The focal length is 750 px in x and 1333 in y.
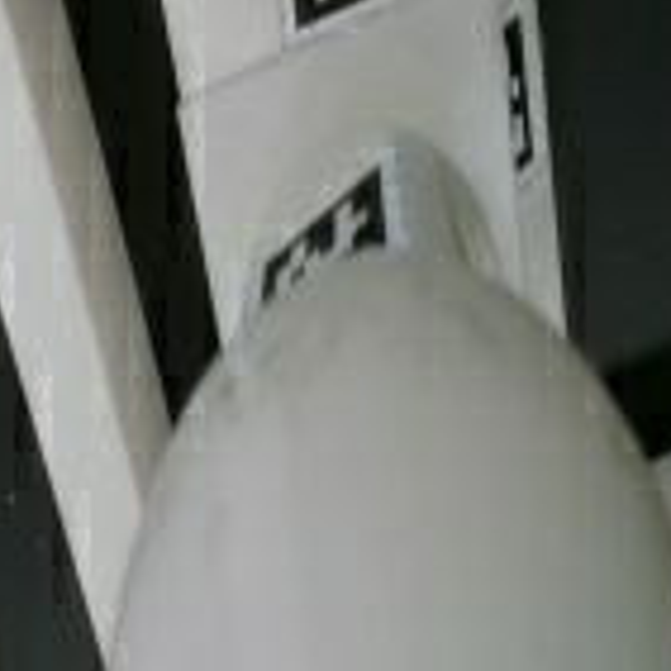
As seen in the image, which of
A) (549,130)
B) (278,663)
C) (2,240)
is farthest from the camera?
(549,130)

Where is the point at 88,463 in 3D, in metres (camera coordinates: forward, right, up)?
(0.184, -0.061, -0.018)

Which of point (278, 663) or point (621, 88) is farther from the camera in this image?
point (621, 88)

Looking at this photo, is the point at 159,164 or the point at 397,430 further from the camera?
the point at 159,164

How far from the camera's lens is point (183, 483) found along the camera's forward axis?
67mm

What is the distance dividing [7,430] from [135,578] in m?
0.167

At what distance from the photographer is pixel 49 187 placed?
0.551ft

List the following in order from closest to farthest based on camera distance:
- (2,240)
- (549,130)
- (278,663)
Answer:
(278,663) → (2,240) → (549,130)

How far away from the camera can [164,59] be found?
0.626 feet

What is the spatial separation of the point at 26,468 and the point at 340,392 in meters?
0.182

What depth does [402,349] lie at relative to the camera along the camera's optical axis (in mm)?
65

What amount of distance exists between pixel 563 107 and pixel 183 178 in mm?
98

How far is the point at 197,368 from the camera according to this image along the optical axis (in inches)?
8.31

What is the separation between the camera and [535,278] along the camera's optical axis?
18.7 centimetres

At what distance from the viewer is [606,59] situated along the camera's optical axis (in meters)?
0.189

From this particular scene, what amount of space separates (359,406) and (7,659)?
209mm

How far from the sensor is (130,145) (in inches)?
7.73

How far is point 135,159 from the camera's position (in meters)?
0.197

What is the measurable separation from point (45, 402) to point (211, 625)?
0.441 ft

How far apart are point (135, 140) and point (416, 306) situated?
14.4 centimetres

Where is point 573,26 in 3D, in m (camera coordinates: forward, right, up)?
(0.187, 0.058, 0.043)

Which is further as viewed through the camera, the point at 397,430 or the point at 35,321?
the point at 35,321

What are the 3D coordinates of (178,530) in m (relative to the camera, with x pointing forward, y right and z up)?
(0.065, -0.014, -0.010)
